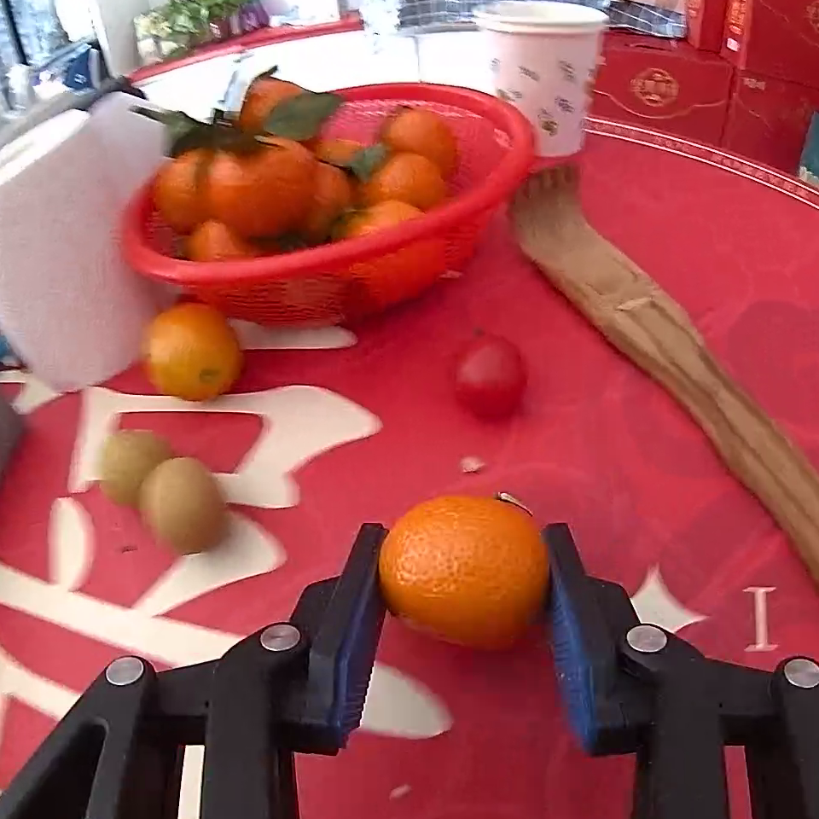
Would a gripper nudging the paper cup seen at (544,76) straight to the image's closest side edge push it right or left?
right
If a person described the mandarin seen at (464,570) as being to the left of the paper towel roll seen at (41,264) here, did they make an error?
yes
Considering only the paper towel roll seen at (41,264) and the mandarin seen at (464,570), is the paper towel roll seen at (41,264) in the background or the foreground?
the background
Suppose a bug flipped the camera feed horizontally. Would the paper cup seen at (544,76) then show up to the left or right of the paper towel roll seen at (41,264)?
left
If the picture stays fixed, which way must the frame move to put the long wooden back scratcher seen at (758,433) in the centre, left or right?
right
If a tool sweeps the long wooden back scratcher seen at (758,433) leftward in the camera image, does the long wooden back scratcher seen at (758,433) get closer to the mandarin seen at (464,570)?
yes
